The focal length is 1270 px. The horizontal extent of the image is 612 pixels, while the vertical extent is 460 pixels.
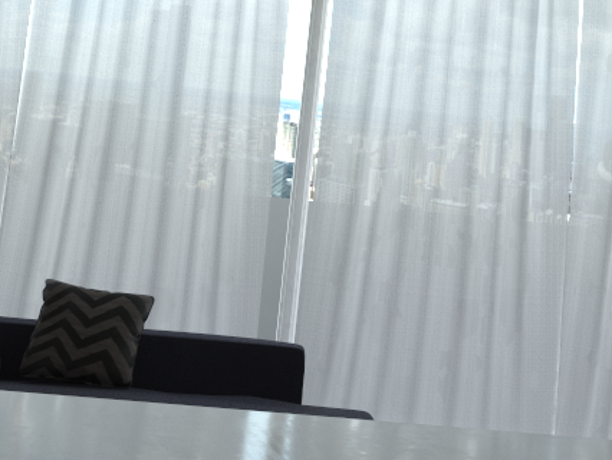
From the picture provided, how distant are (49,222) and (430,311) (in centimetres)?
166

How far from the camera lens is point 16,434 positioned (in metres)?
1.10

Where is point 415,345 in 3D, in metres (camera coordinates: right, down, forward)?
(0.47, 0.48, 5.49)

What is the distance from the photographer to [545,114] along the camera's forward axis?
550cm

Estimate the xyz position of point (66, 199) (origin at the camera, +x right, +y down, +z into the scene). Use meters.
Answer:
(-1.01, -0.14, 5.49)

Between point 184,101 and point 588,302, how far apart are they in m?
1.95

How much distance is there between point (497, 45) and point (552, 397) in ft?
5.01

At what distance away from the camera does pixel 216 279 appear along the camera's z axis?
5.48 metres

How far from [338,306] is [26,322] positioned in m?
1.30

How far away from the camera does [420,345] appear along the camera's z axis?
18.0 feet

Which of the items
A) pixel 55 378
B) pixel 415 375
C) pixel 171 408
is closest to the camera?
pixel 171 408

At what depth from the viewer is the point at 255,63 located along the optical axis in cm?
550

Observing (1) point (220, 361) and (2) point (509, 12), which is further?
(2) point (509, 12)

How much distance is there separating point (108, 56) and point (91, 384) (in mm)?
1557

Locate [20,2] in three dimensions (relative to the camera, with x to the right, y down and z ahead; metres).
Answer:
(-1.23, -0.98, 5.48)

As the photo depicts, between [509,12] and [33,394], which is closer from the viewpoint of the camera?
[33,394]

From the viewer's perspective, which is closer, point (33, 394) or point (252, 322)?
point (33, 394)

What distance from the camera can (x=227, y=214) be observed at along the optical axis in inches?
217

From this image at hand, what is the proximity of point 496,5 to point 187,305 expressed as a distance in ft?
6.13

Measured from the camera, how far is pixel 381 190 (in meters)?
5.49

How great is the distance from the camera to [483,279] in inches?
218

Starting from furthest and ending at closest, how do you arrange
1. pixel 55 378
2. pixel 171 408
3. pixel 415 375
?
1. pixel 415 375
2. pixel 55 378
3. pixel 171 408

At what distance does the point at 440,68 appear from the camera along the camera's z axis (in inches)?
217
